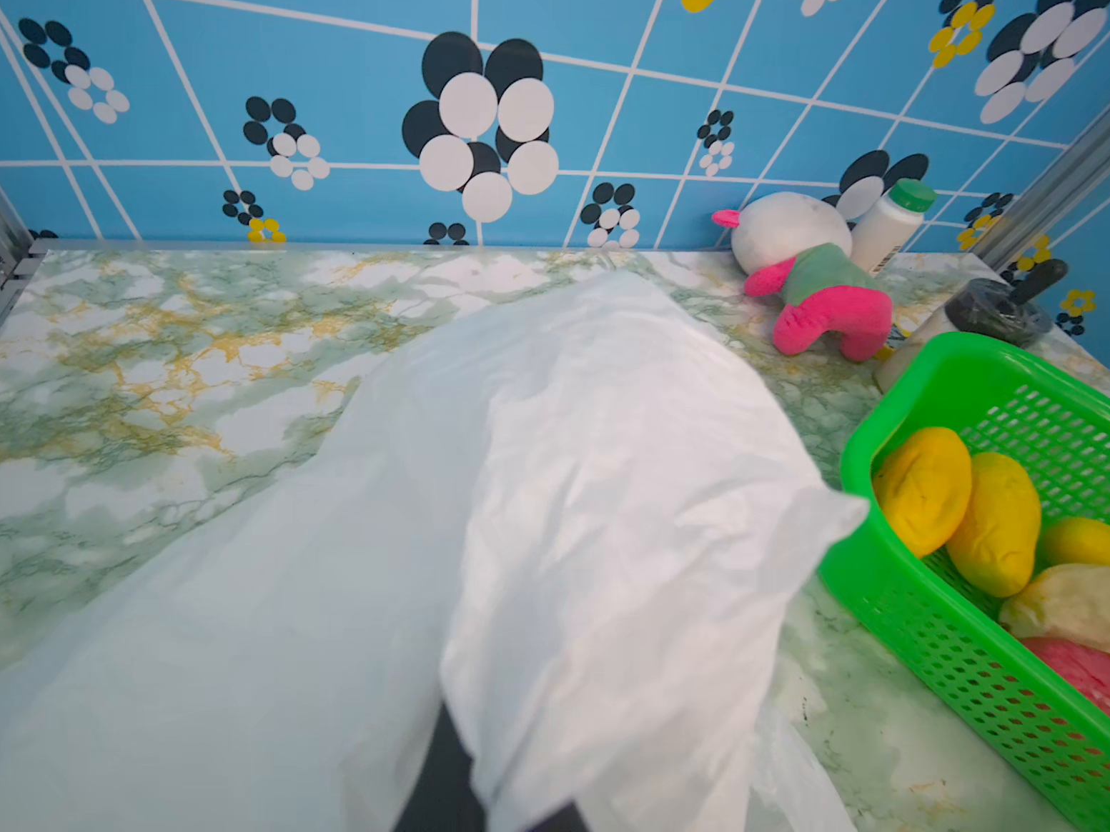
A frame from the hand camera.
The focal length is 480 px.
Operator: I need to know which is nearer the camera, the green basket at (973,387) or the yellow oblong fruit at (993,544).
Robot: the yellow oblong fruit
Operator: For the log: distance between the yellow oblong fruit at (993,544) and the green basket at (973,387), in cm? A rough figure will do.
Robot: about 12 centimetres
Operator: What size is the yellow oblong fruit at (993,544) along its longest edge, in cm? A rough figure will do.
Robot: about 10 centimetres
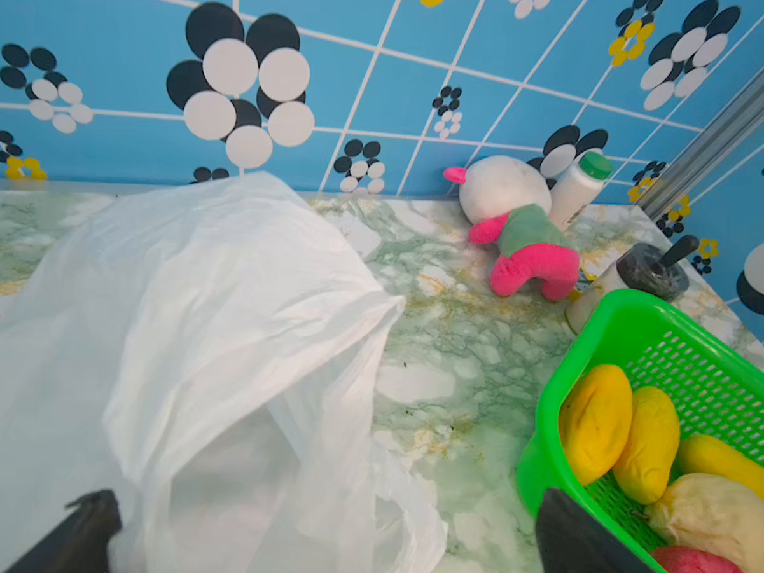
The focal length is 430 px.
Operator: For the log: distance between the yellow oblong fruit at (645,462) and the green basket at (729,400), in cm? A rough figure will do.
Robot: about 12 centimetres
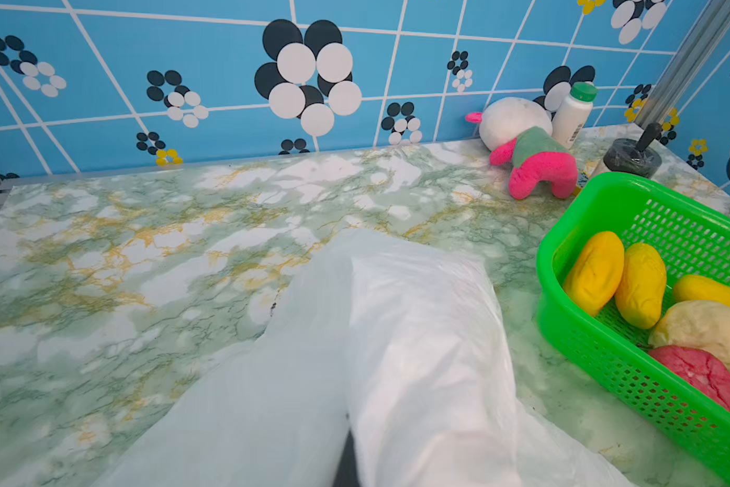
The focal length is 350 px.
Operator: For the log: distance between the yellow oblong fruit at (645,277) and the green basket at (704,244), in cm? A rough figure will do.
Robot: about 10 centimetres
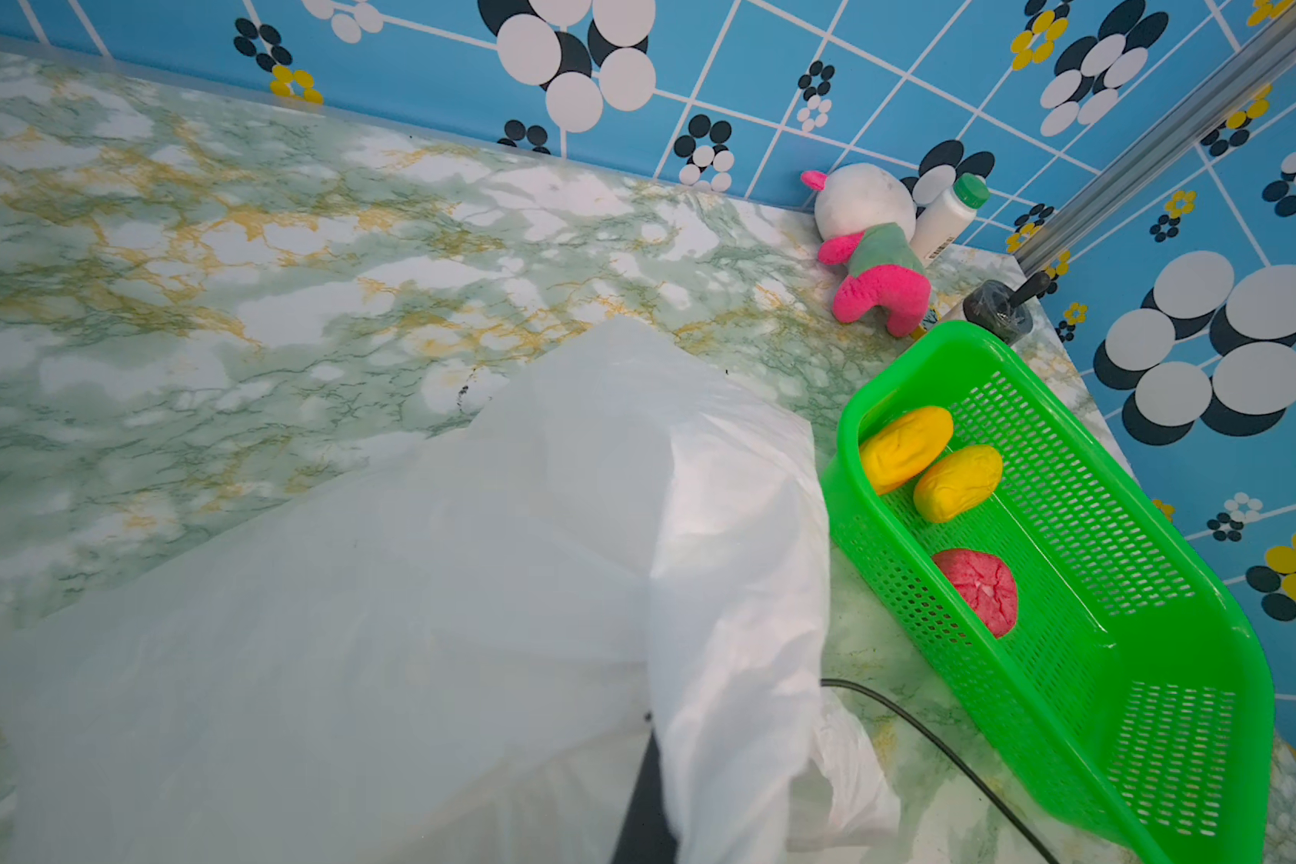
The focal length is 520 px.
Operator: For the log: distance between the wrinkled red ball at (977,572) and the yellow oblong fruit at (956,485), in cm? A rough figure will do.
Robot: about 8 centimetres
